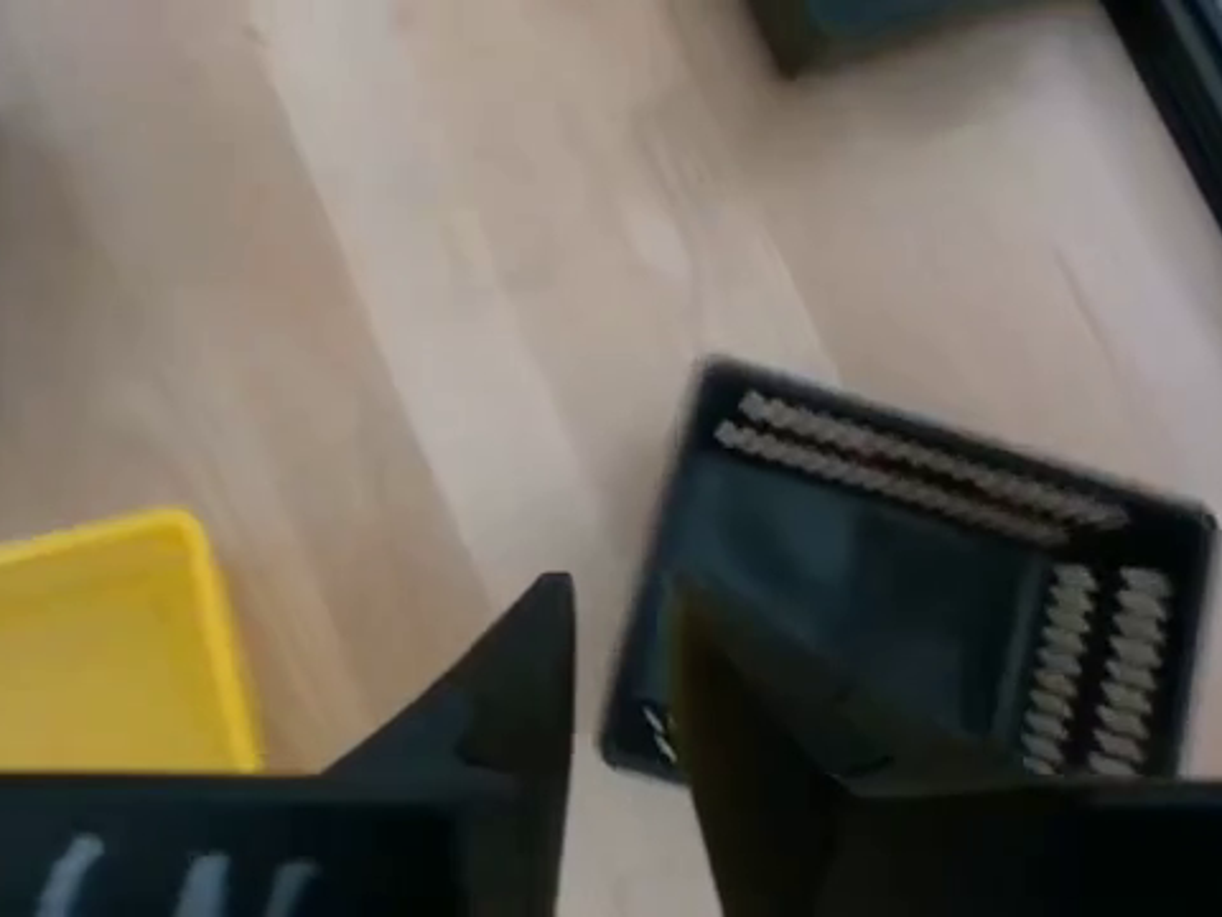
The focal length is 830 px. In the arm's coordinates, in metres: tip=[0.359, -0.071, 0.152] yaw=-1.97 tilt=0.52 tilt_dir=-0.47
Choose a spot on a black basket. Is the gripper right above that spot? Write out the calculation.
Black basket: pixel (978, 571)
Going straight down, the gripper lands at: (554, 598)
Gap right in the picture ≈ 0.142 m
Gap up in the picture ≈ 0.008 m
Picture right, in the arm's axes = (cos(yaw), sin(yaw)) = (cos(-1.97), sin(-1.97)) = (-0.389, -0.921)
Picture up, in the arm's axes = (-sin(yaw), cos(yaw)) = (0.921, -0.389)
Move = gap right * picture right + gap up * picture up = 0.142 * (-0.389, -0.921) + 0.008 * (0.921, -0.389) = (-0.048, -0.134) m
New position = tip + move = (0.359, -0.071) + (-0.048, -0.134) = (0.311, -0.205) m
Distance to move = sqrt((-0.048)^2 + (-0.134)^2) = 0.142 m
Lined up (within 0.02 m)? 0.142 >= 0.02, so no
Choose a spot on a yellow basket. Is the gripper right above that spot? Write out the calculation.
Yellow basket: pixel (39, 653)
Going straight down, the gripper lands at: (554, 598)
Gap right in the picture ≈ -0.157 m
Gap up in the picture ≈ -0.017 m
Picture right, in the arm's axes = (cos(yaw), sin(yaw)) = (cos(-1.97), sin(-1.97)) = (-0.389, -0.921)
Picture up, in the arm's axes = (-sin(yaw), cos(yaw)) = (0.921, -0.389)
Move = gap right * picture right + gap up * picture up = -0.157 * (-0.389, -0.921) + (-0.017) * (0.921, -0.389) = (0.045, 0.151) m
New position = tip + move = (0.359, -0.071) + (0.045, 0.151) = (0.404, 0.080) m
Distance to move = sqrt(0.045^2 + 0.151^2) = 0.158 m
Lined up (within 0.02 m)? 0.158 >= 0.02, so no
